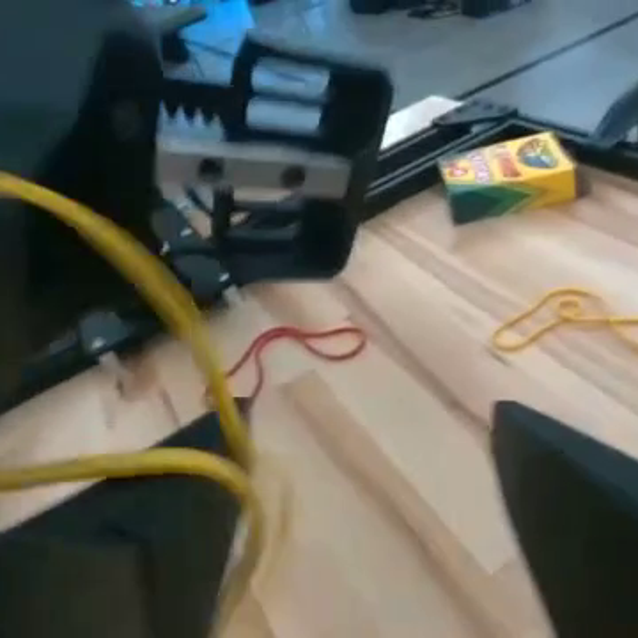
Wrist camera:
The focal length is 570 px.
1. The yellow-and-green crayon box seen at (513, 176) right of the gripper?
Yes
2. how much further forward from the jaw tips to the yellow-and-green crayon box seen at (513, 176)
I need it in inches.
14.3
